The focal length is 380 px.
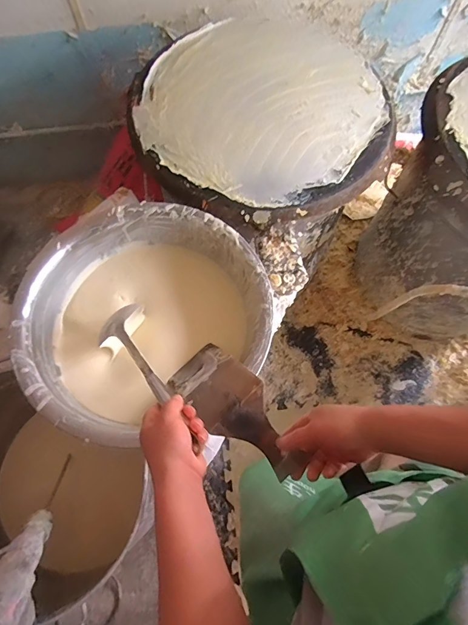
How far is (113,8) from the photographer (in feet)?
3.696

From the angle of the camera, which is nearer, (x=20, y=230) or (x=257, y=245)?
(x=257, y=245)

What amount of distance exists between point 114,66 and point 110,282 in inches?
35.53

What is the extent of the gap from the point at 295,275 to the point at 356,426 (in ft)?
1.477

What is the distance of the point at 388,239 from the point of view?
1.231 metres

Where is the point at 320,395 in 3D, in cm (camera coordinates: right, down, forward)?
(32.3, 30.7, 140.5)

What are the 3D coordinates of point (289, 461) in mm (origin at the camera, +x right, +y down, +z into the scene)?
(76, 203, 517)

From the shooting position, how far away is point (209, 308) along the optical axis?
0.792 metres

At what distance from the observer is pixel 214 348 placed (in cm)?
72.8

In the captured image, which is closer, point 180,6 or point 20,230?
point 180,6

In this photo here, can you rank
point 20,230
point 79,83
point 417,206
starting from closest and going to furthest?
point 417,206 < point 79,83 < point 20,230

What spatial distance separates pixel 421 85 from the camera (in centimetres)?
154.0

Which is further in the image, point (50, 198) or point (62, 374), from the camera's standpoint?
point (50, 198)

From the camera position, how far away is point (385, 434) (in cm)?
42.5

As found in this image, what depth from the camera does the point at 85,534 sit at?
111.2cm

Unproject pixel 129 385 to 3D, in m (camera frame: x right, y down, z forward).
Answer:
(-0.198, 0.138, 0.717)

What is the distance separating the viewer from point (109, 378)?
0.722 m

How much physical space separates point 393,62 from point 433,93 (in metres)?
0.605

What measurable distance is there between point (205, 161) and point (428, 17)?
1.068 meters

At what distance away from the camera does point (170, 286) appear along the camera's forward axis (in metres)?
0.810

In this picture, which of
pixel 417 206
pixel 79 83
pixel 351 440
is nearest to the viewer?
pixel 351 440

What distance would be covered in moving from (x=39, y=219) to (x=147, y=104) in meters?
1.031

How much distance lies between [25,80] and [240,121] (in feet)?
3.013
